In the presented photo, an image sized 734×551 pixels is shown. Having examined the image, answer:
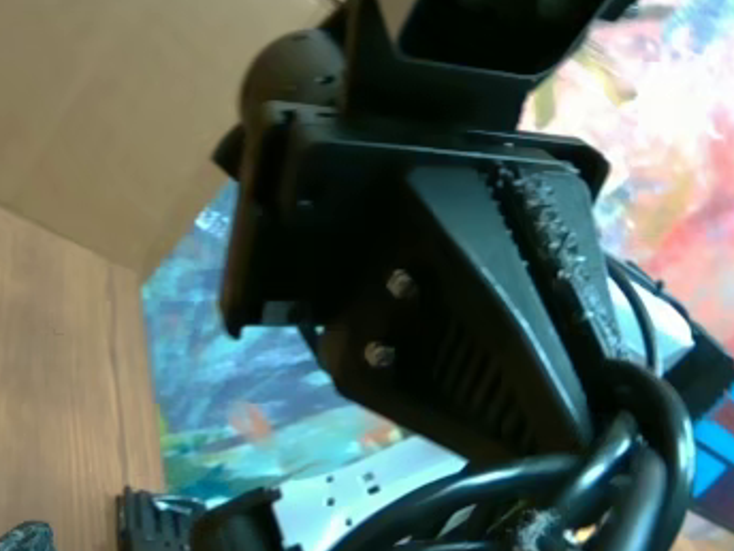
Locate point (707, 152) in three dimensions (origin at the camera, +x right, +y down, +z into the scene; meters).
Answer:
(0.540, -0.195, 1.175)

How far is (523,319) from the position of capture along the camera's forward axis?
0.141 meters

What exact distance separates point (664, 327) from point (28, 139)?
0.707 m

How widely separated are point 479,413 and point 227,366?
0.994m

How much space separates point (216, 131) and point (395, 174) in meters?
0.751

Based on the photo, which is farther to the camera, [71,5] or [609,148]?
[609,148]

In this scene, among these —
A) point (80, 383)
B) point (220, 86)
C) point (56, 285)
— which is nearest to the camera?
point (80, 383)

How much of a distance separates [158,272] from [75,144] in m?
0.224

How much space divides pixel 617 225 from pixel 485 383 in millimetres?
1128

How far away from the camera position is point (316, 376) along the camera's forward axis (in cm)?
118.2

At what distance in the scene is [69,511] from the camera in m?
0.552

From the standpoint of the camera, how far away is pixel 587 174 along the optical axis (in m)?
0.205

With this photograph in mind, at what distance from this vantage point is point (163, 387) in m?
1.093

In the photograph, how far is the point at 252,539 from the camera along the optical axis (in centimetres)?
43.5

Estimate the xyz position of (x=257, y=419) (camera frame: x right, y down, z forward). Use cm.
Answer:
(-19.5, 25.3, 119.6)

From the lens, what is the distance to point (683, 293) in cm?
136.0

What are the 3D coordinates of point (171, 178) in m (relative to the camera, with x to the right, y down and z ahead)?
(-0.253, -0.125, 0.881)

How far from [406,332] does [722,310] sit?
1.432 metres

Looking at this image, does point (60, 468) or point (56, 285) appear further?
point (56, 285)

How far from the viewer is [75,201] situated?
84.9cm

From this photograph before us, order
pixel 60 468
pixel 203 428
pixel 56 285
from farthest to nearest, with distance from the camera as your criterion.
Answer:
pixel 203 428
pixel 56 285
pixel 60 468

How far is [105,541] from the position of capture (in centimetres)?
55.5

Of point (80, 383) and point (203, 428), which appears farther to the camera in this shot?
point (203, 428)
